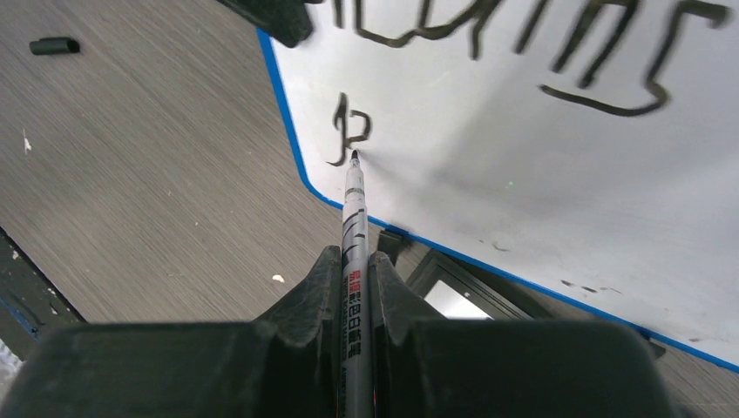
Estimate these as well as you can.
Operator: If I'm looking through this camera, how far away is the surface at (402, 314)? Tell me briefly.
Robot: Looks like 84mm.
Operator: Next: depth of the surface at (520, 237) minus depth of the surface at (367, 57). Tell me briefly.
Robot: About 50mm.
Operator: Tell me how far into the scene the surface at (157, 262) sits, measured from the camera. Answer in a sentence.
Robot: That's 325mm.
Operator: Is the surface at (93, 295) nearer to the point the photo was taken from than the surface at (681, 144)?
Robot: Nope.
